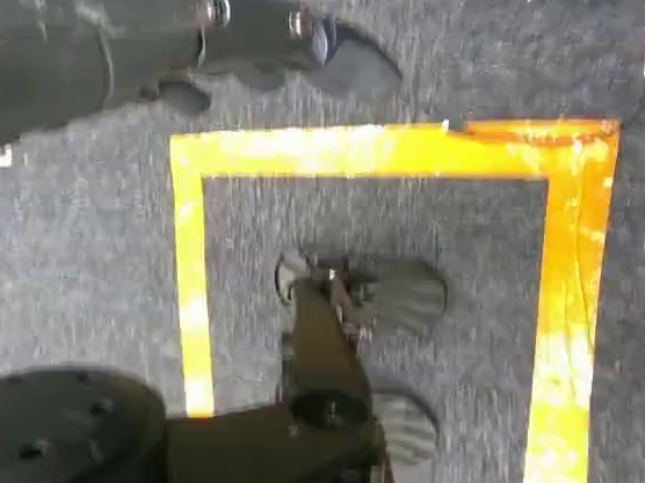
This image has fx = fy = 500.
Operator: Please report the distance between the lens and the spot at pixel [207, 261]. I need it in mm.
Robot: 736
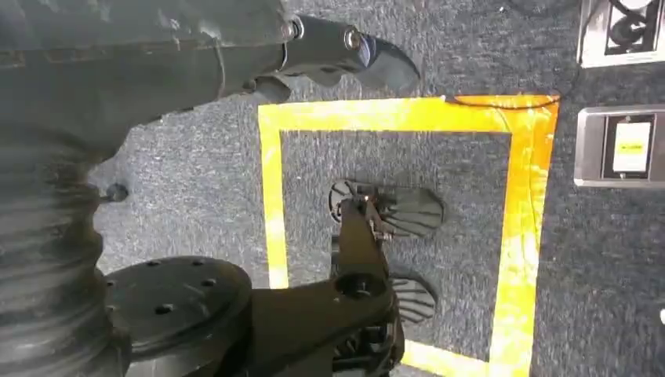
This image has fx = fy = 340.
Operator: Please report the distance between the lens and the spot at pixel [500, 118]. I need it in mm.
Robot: 521
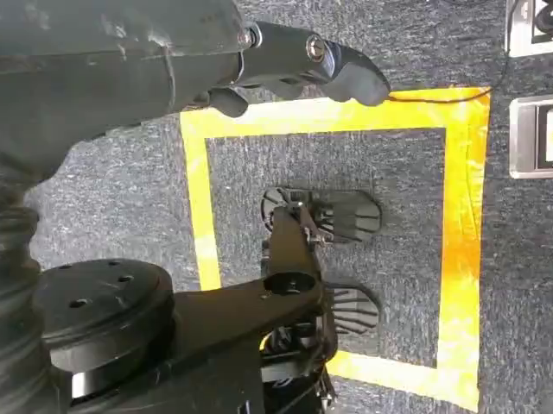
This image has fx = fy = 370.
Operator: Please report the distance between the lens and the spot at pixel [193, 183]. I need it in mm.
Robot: 791
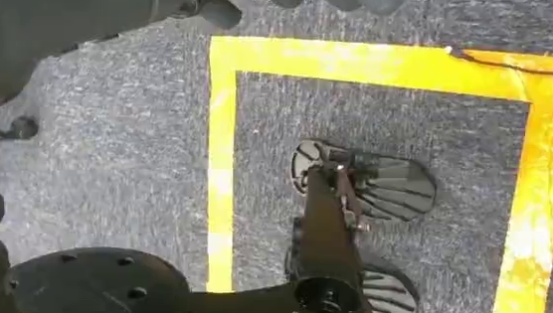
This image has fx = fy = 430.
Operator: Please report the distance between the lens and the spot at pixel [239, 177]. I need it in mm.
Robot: 767
